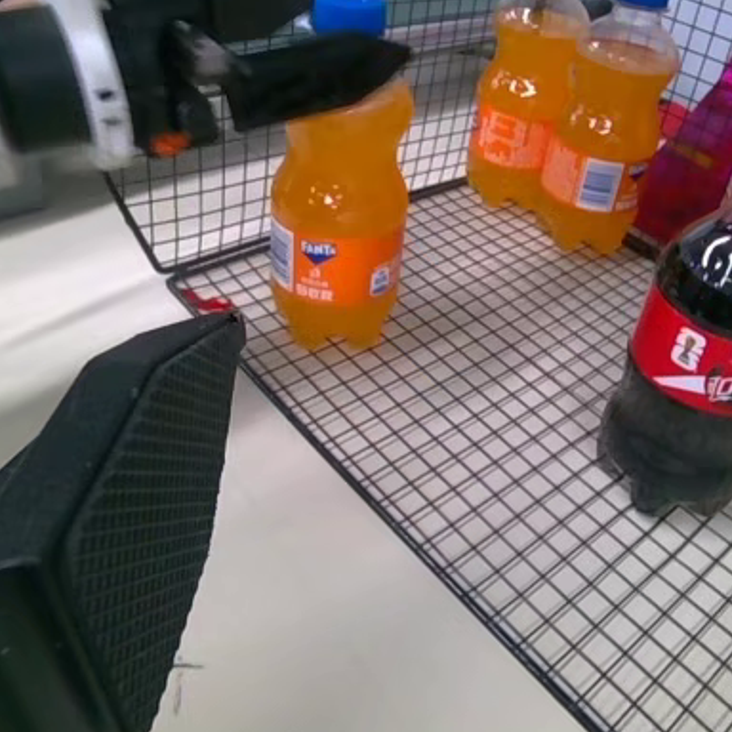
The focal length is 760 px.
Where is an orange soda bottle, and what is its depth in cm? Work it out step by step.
Pixel: (605, 138)
Edges: (570, 98), (658, 124)
Apparent size = sqrt((658 - 570)**2 + (124 - 98)**2) = 92 px
Real size ~ 5.2 cm
Depth = focal length * real size / apparent size = 760 * 5.2 / 92 = 43.0 cm
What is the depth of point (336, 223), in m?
0.322
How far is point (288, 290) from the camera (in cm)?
35.0
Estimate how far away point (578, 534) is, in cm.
31.7
